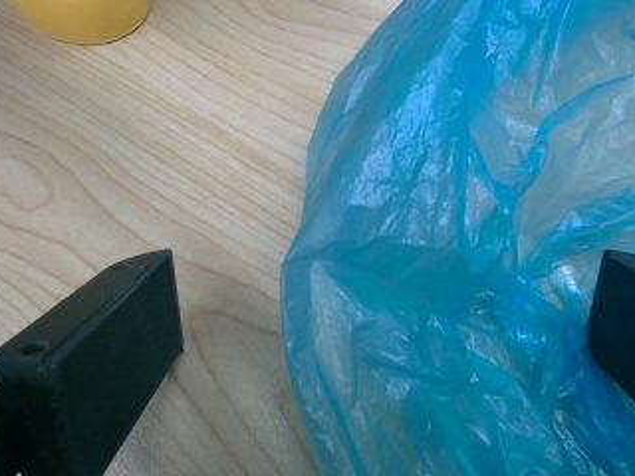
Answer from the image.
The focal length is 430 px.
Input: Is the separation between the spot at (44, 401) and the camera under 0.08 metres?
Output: yes
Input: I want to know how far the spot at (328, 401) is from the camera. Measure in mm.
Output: approx. 73 millimetres
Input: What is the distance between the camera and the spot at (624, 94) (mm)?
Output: approx. 101 millimetres
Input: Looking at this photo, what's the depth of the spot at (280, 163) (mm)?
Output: approx. 121 millimetres
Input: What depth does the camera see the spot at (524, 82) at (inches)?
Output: approx. 3.9 inches
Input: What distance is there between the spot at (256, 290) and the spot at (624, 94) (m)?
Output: approx. 0.102 metres
